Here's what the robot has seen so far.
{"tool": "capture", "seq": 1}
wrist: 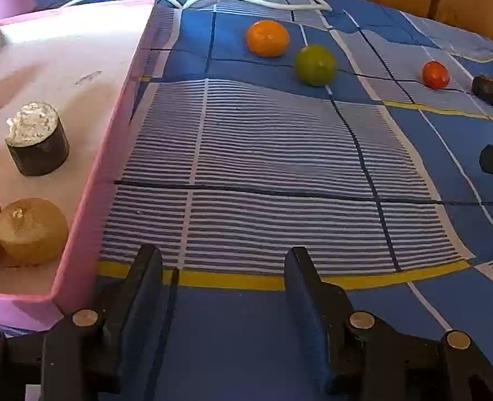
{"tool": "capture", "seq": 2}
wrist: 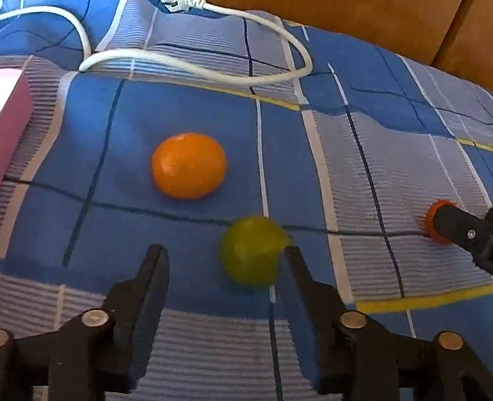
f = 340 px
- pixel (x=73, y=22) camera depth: 256 mm
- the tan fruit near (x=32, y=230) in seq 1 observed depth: 102 mm
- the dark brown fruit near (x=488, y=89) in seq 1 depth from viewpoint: 273 mm
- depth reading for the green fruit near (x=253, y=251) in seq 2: 142 mm
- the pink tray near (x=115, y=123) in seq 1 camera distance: 142 mm
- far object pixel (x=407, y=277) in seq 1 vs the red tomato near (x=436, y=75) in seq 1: the red tomato near (x=436, y=75) in seq 1
